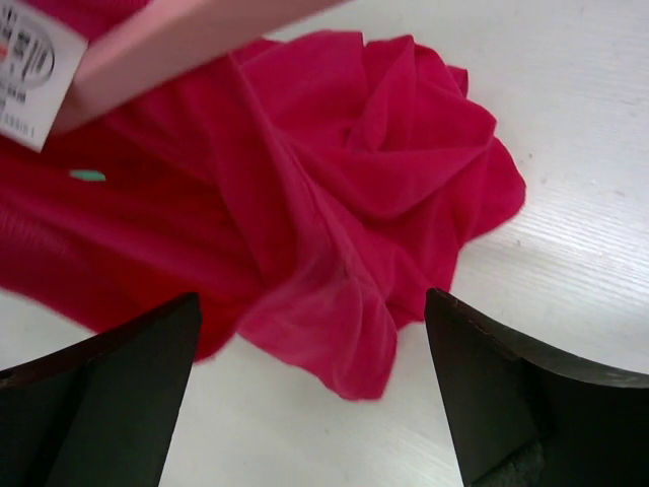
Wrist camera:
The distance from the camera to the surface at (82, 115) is 12.0 centimetres.
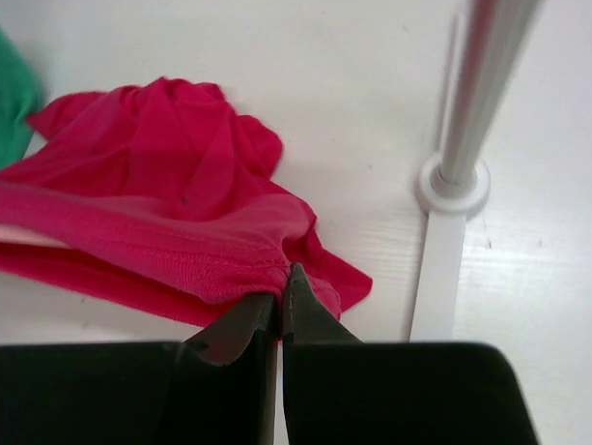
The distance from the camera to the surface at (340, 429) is 3.0 centimetres.
